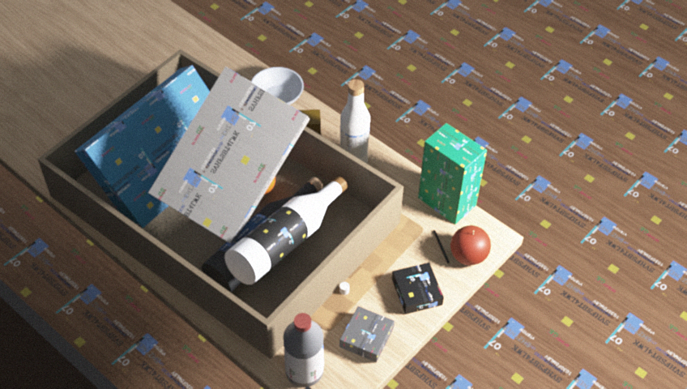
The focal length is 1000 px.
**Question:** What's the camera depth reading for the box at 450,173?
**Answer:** 1.94m

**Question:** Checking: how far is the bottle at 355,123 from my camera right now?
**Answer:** 2.01m

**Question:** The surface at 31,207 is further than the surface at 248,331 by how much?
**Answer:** 1.40m

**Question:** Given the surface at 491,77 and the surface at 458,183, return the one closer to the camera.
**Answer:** The surface at 458,183

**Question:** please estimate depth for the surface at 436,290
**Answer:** 1.91m

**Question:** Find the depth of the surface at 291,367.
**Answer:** 1.77m

